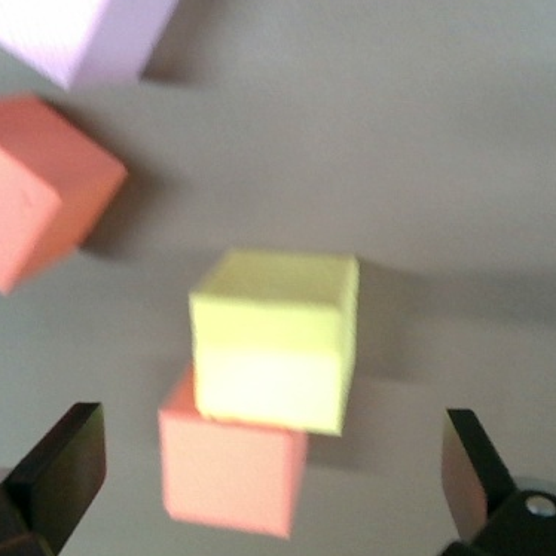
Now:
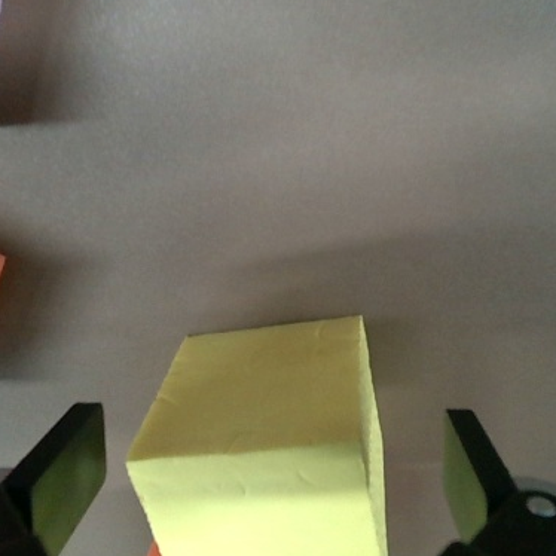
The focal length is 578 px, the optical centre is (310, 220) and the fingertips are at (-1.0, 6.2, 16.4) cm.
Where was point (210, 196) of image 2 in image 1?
[275, 157]
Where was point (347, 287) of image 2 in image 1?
[352, 234]
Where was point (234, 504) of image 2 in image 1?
[254, 342]
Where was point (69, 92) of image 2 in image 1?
[200, 73]
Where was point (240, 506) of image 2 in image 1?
[257, 344]
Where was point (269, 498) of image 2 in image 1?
[277, 344]
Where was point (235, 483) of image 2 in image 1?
[257, 327]
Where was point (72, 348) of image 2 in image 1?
[154, 244]
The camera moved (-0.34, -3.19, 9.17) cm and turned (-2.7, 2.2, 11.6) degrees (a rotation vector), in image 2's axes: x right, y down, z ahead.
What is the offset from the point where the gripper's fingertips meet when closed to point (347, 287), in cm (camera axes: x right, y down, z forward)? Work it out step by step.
In image 1: (352, 234)
Lens distortion: small
With the camera's turn undone = (352, 234) rotated by (2.7, -2.2, -11.6) degrees = (329, 200)
Shift in y = 200 - 287 = -87 px
Pixels from centre = 200 - 220 = -20 px
Depth = (focal length * move down - pixels from centre * move ahead) / shift = (578 * (-3.19) - (-20) * 9.17) / (-87) = (-1843.82 - (-183.4)) / (-87) = -1660.42 / (-87) = 19.1 cm
Right of the camera = (x - centre x) * depth / focal length = (347 - 310) * 19.1 / 578 = 1.2 cm
Down from the camera = (y - centre y) * depth / focal length = (287 - 220) * 19.1 / 578 = 2.2 cm
Offset = (right, down, depth) - fingertips = (1.2, 2.2, 19.1) - (-1.0, 6.2, 16.4) = (2.2, -4.0, 2.7) cm
Between the fingers? no
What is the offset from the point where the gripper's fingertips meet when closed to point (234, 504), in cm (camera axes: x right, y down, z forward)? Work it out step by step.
In image 1: (254, 342)
Lens distortion: small
With the camera's turn undone = (254, 342) rotated by (2.7, -2.2, -11.6) degrees = (255, 325)
Shift in y = 325 - 504 = -179 px
Pixels from centre = 325 - 220 = 105 px
Depth = (focal length * move down - pixels from centre * move ahead) / shift = (578 * (-3.19) - 105 * 9.17) / (-179) = (-1843.82 - 962.85) / (-179) = -2806.67 / (-179) = 15.7 cm
Right of the camera = (x - centre x) * depth / focal length = (234 - 310) * 15.7 / 578 = -2.1 cm
Down from the camera = (y - centre y) * depth / focal length = (504 - 220) * 15.7 / 578 = 7.7 cm
Offset = (right, down, depth) - fingertips = (-2.1, 7.7, 15.7) - (-1.0, 6.2, 16.4) = (-1.1, 1.5, -0.7) cm
Between the fingers? maybe
